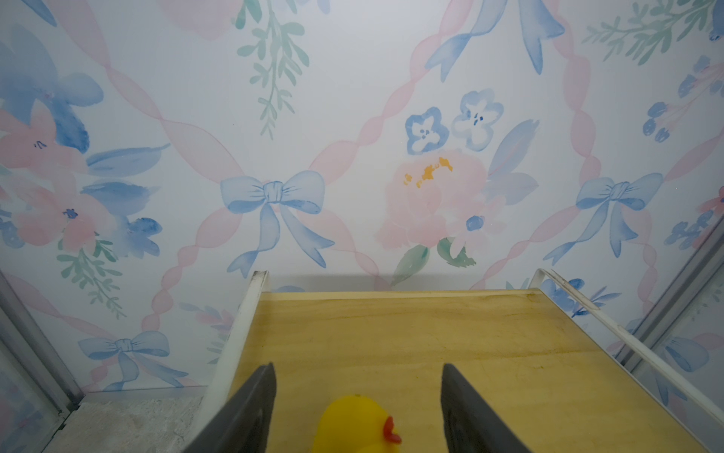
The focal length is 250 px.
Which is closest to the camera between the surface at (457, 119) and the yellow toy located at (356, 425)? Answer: The yellow toy located at (356, 425).
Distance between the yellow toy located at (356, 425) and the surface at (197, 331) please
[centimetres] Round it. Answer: 45 cm.
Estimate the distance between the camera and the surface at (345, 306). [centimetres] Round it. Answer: 23 cm.
